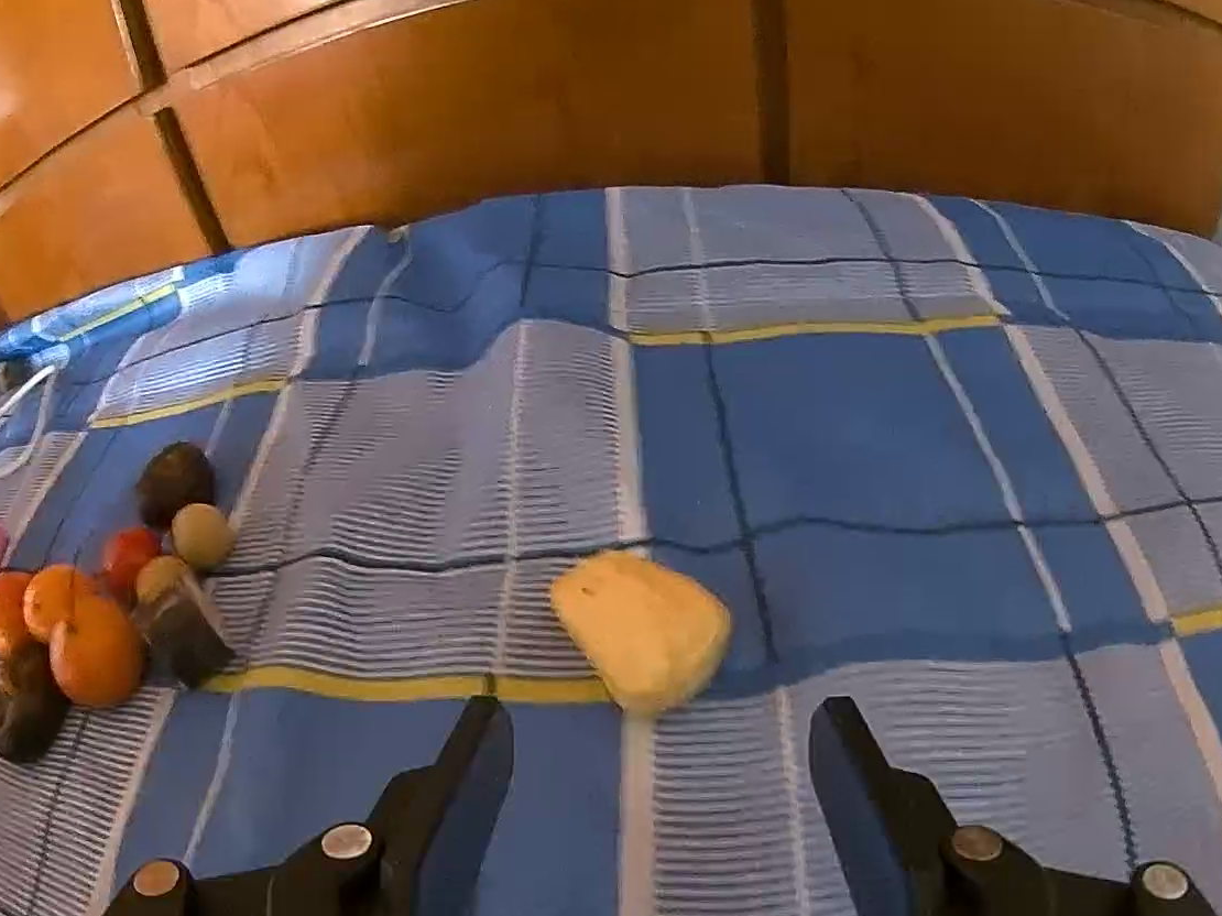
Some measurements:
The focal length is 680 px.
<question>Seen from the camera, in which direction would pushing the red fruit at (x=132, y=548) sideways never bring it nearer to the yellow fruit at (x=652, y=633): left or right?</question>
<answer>left</answer>
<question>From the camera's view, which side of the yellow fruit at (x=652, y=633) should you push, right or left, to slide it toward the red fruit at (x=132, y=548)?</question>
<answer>right</answer>
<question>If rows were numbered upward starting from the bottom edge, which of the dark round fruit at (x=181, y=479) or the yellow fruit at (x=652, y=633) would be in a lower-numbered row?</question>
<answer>the yellow fruit</answer>
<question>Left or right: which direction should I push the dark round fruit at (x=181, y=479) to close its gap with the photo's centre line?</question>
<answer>right</answer>
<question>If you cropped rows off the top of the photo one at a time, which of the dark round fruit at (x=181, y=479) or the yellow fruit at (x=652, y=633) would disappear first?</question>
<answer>the dark round fruit</answer>
